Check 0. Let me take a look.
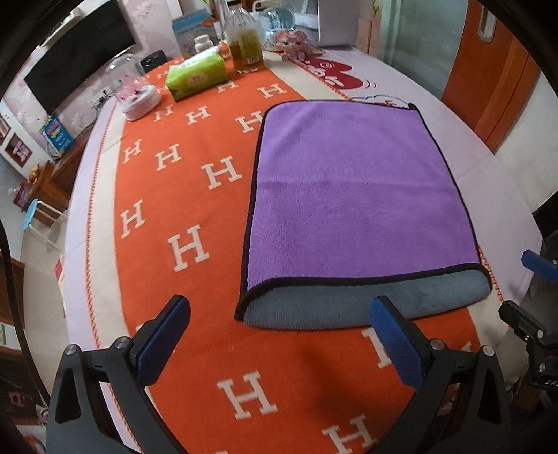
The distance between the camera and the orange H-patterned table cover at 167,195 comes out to 10.6 in.
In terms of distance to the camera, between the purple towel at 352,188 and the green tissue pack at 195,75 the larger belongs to the green tissue pack.
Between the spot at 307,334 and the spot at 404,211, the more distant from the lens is the spot at 404,211.
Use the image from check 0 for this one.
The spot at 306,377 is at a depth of 6.7 in.
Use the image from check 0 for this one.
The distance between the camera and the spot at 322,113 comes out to 11.6 in.
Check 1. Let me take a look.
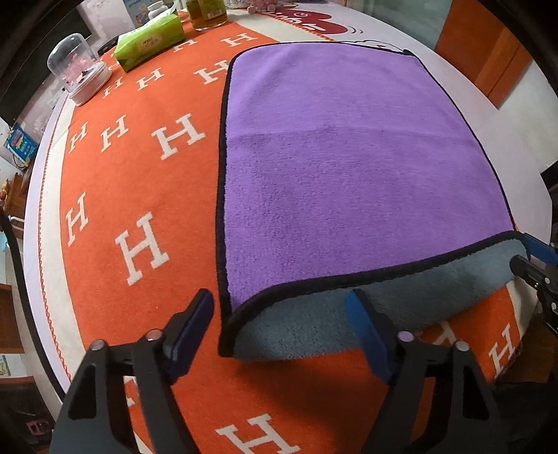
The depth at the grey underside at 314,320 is 4.4 in.
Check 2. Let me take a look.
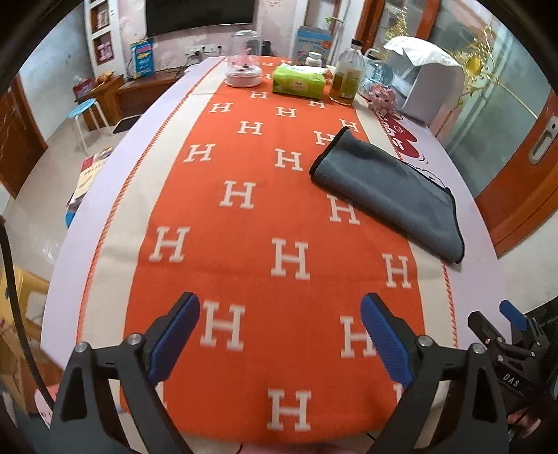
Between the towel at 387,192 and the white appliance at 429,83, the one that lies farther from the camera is the white appliance.
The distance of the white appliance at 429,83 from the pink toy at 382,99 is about 8.1 in.
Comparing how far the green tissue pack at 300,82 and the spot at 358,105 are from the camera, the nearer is the green tissue pack at 300,82.
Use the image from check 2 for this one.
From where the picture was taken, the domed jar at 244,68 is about 18.2 in away.
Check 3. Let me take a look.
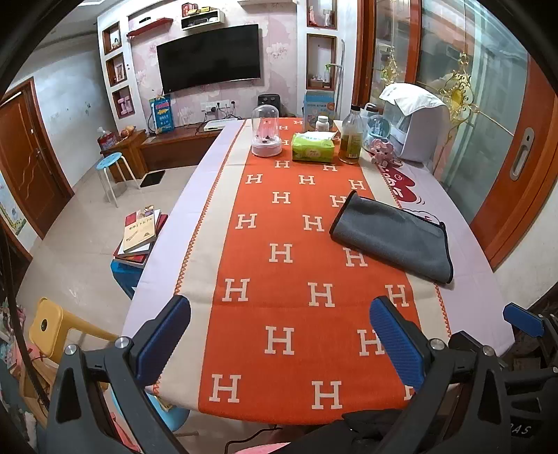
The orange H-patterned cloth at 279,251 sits 16.9 in from the camera.
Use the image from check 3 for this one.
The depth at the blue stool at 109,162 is 59.8 in.
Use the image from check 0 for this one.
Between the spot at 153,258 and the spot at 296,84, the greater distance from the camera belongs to the spot at 296,84.
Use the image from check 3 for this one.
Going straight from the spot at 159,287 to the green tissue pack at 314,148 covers 22.6 in.
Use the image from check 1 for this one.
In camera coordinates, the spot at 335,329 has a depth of 4.4 in.
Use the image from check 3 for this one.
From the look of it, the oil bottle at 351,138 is 23.5 in from the camera.
